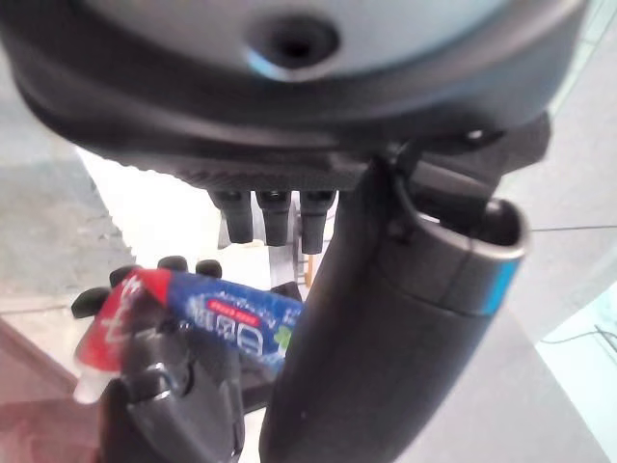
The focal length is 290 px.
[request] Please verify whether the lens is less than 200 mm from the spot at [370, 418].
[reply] Yes.
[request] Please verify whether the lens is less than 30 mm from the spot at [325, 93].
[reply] No.
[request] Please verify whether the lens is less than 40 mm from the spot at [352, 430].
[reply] No.
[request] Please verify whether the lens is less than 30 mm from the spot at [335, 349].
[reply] No.
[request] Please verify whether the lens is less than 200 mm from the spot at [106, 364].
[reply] Yes.
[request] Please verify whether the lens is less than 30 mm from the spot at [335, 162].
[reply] No.
